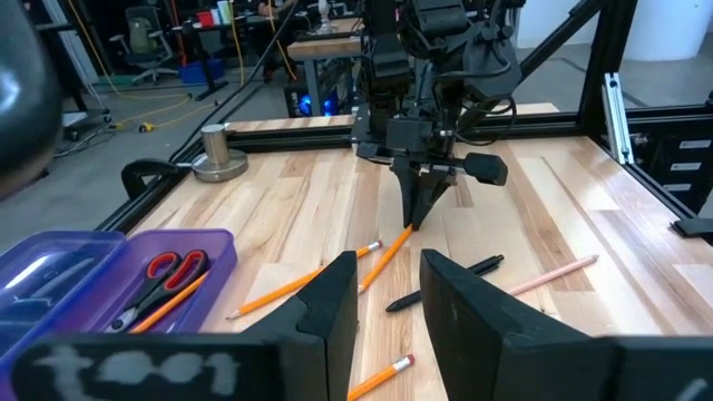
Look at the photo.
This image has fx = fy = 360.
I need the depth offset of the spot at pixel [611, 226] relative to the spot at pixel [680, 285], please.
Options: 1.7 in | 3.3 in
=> 3.3 in
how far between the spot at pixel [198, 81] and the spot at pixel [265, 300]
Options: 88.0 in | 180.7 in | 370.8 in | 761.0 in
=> 180.7 in
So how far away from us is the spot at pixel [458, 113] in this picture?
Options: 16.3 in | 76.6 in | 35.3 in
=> 16.3 in
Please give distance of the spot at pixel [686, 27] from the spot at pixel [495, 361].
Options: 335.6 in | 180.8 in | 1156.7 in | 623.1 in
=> 180.8 in
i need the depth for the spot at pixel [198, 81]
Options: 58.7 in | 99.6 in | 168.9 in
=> 168.9 in
